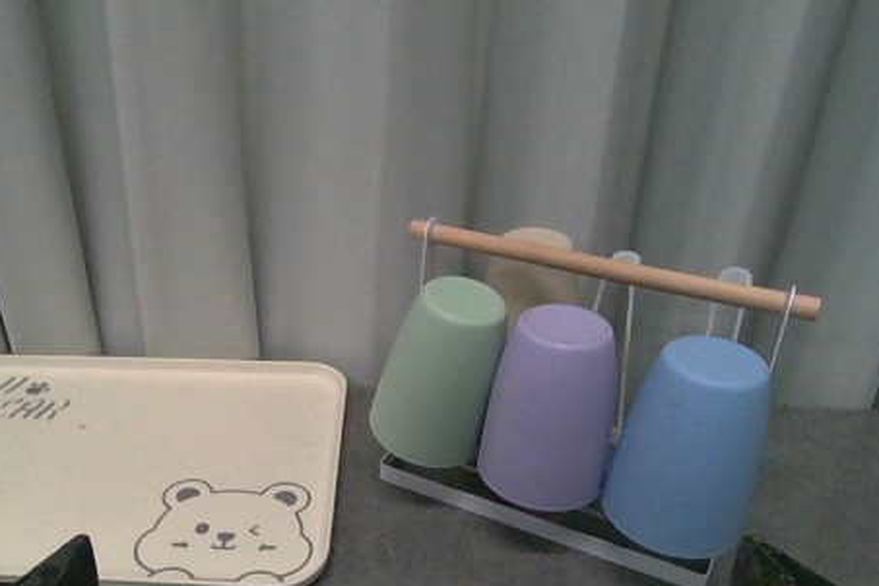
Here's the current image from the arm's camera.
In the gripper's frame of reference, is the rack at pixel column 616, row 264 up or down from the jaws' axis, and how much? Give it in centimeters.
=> 11.2 cm down.
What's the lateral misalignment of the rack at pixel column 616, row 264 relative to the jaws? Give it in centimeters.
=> 17.0 cm right.
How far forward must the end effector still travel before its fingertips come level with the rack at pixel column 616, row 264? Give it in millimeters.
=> Around 388 mm.
